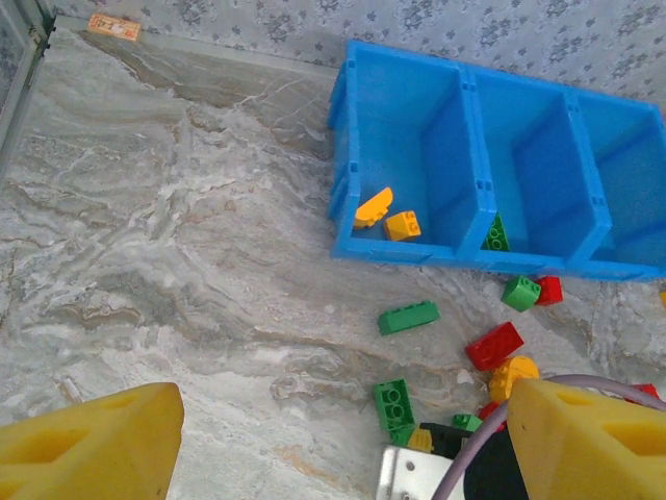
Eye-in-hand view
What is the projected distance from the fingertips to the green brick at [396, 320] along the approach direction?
~12 in.

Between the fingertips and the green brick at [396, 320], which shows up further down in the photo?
The fingertips.

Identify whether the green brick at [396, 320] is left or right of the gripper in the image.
Right.

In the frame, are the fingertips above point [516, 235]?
No.

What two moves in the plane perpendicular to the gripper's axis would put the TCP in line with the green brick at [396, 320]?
2 in to the right, 8 in down.

